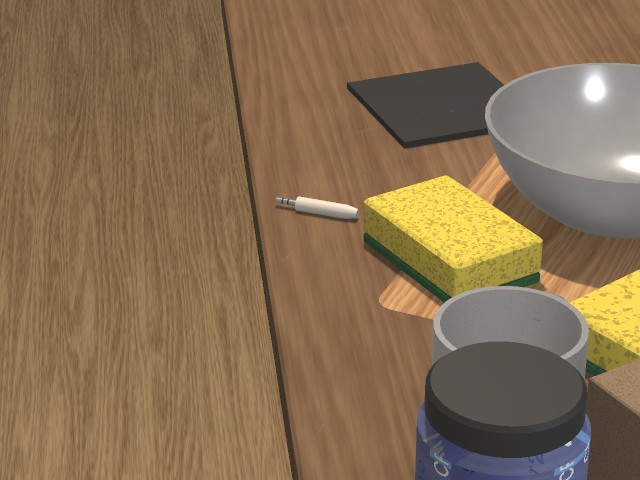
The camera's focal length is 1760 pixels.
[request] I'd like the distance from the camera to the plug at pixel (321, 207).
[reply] 106.3 centimetres.
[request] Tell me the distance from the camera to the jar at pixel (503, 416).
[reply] 67.8 centimetres.
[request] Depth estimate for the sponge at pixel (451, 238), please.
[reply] 98.3 centimetres.
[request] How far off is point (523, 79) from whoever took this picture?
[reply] 109.6 centimetres.
